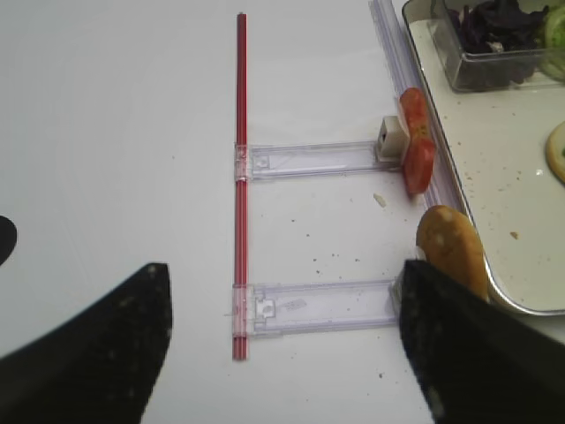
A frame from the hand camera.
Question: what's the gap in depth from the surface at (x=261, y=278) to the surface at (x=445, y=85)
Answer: Just about 10.5 cm.

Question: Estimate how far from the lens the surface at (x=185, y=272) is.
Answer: 35.1 cm from the camera.

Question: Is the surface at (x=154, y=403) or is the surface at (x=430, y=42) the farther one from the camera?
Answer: I think the surface at (x=430, y=42).

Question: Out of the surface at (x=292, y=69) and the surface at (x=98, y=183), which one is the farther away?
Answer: The surface at (x=292, y=69) is more distant.

